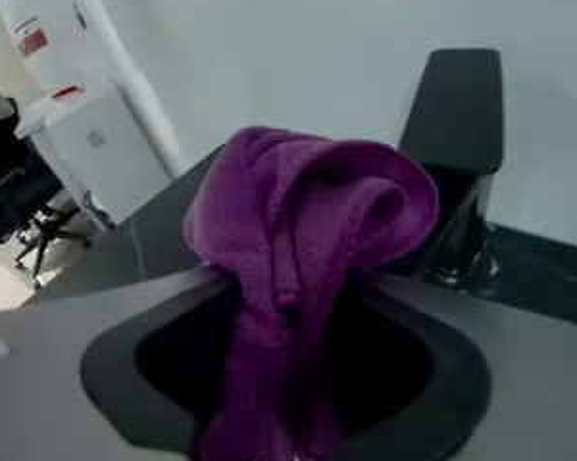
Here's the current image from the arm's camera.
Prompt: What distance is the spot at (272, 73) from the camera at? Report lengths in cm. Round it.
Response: Around 32cm.

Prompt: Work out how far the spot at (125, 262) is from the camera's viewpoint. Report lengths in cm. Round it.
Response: About 38cm from the camera.

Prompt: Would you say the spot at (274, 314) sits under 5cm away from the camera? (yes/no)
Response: no

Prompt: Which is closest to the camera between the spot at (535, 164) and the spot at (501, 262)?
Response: Pretty sure it's the spot at (535, 164).

